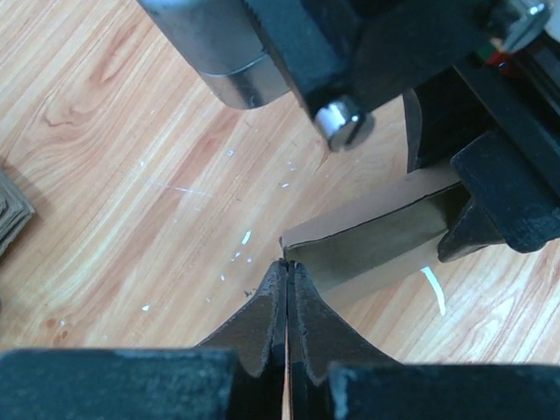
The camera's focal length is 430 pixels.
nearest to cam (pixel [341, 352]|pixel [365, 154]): pixel [341, 352]
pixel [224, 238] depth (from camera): 25.0 centimeters
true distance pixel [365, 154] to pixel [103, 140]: 16.7 centimeters
